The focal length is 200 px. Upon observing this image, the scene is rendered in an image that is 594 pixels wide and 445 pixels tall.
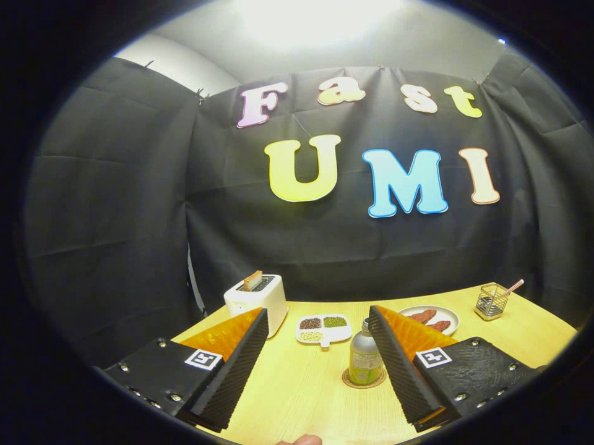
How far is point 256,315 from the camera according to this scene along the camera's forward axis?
0.130 m

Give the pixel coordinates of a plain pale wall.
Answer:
(184, 65)

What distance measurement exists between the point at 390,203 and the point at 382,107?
0.538 metres

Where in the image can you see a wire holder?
(492, 300)

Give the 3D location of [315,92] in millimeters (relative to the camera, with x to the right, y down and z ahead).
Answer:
(70, -751, 814)

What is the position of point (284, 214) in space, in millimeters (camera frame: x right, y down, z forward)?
(-46, -36, 768)

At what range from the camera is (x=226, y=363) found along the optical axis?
0.226ft

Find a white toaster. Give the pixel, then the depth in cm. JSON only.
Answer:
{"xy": [256, 302], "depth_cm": 43.1}

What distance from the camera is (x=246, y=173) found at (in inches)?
32.45

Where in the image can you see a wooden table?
(301,389)

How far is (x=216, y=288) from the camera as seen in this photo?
0.834 meters

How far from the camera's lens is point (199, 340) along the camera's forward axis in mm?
87

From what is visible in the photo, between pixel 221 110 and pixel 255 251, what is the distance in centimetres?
90.0

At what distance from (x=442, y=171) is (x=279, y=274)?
2.687 feet

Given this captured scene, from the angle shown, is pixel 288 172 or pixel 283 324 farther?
pixel 288 172

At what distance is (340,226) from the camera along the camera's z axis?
72.1cm

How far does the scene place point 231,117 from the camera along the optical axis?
895mm

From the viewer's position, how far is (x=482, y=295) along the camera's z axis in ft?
1.345

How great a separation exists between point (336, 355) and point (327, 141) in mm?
825

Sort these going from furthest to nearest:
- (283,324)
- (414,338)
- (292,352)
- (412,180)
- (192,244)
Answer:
(192,244) → (412,180) → (283,324) → (292,352) → (414,338)

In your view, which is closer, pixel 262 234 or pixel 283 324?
pixel 283 324
